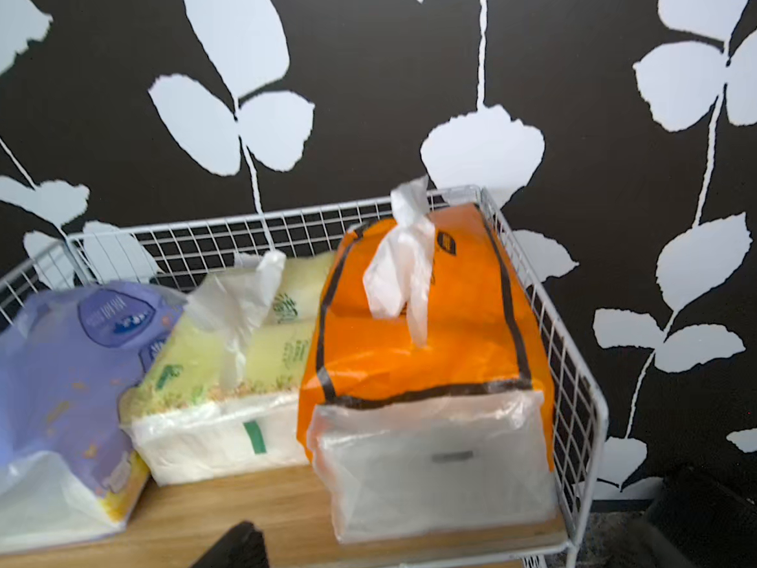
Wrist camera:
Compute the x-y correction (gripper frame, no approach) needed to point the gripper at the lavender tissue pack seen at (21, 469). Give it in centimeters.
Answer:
15.5 centimeters to the left, then 3.9 centimeters down
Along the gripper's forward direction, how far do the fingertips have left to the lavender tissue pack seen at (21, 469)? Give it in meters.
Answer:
About 0.053 meters
